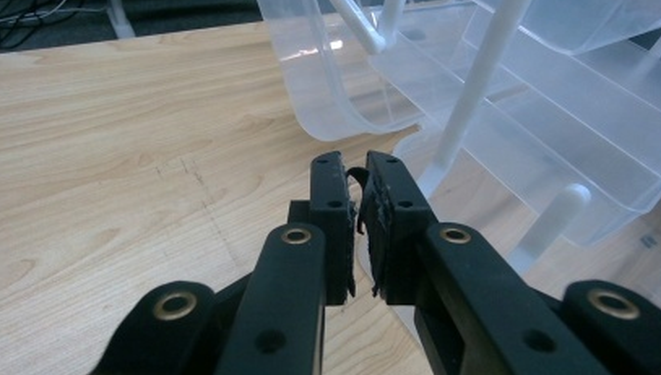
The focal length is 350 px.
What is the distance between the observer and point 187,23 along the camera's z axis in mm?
1609

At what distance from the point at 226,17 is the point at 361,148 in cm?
166.6

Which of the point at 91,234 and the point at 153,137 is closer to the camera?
the point at 91,234

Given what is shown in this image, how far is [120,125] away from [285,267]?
0.313 m

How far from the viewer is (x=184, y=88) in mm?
359

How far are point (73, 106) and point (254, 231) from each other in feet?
0.682

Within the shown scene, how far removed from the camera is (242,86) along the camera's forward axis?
0.379 m

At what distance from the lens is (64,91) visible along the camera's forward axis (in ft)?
1.059

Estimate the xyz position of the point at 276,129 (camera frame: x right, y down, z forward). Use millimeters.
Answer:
(-53, -58, 348)

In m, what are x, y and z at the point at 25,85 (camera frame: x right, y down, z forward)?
(-0.280, -0.094, 0.318)

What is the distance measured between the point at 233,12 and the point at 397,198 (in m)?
1.953

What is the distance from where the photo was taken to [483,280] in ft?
0.199

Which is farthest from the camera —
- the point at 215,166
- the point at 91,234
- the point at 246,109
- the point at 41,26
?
the point at 41,26

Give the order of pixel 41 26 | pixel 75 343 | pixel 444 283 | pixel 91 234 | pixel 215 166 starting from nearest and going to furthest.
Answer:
pixel 444 283 → pixel 75 343 → pixel 91 234 → pixel 215 166 → pixel 41 26

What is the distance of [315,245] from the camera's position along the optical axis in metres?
0.070

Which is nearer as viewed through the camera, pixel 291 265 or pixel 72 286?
pixel 291 265

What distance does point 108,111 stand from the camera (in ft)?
1.045

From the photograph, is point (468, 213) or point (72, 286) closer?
point (72, 286)

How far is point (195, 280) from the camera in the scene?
0.239m

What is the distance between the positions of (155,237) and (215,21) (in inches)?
66.52

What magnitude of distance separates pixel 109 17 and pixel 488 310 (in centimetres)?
185.1

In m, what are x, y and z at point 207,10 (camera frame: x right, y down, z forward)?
(-0.604, -0.866, 1.709)

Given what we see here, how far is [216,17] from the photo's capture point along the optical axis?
66.68 inches
